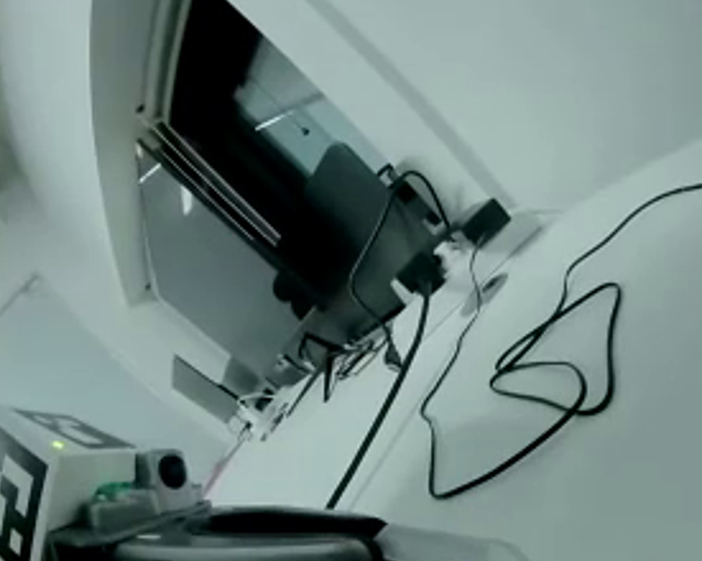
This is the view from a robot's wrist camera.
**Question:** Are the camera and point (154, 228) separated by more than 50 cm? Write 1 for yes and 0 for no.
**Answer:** 1

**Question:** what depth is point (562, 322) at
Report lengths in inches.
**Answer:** The depth is 8.4 in.

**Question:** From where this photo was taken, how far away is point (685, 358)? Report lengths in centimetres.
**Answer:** It's roughly 11.1 cm from the lens.

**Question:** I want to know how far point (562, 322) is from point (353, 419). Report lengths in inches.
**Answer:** 11.5 in or so.

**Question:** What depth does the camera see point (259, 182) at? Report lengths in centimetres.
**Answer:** Roughly 127.2 cm.

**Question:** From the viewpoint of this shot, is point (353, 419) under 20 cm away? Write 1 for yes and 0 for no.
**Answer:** 0

